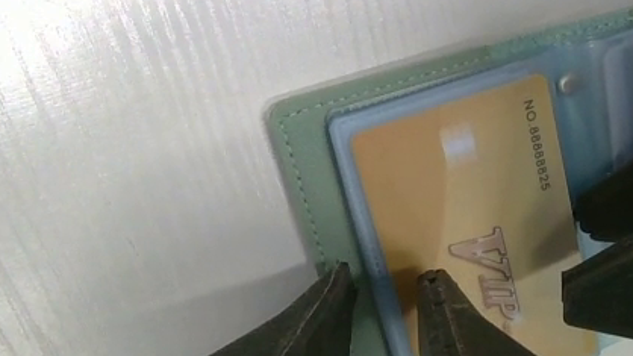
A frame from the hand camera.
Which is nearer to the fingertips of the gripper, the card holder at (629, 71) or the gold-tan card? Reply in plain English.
The closer one is the gold-tan card.

